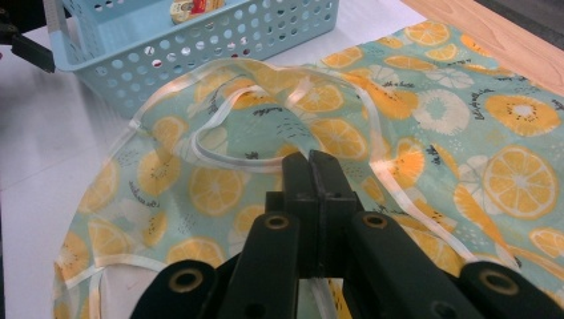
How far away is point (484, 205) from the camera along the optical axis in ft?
0.716

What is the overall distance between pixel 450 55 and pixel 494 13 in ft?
0.475

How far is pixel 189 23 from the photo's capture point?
25.6 centimetres

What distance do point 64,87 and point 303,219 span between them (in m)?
0.390

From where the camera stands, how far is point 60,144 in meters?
0.305

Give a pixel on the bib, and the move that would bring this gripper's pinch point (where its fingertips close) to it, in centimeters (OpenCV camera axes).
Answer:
(426, 133), offset (11.4, -3.1, 13.1)

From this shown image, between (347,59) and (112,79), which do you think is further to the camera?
(347,59)

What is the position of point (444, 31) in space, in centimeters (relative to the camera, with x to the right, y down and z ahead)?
(18.1, -14.2, 31.5)

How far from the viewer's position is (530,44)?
1.106 feet

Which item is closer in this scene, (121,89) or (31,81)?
(121,89)

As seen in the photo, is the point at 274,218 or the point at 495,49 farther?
the point at 495,49

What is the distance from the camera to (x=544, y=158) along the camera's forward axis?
0.730ft

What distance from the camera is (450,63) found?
0.294 meters

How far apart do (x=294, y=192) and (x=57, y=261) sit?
255mm

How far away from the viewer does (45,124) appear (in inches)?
12.58

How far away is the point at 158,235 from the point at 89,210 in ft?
0.216

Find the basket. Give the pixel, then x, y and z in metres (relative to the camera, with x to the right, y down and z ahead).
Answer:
(200, 45), at (-0.080, -0.114, 0.285)

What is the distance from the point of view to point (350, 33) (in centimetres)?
34.7

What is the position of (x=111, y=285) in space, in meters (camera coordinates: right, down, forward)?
(-0.134, 0.099, 0.227)
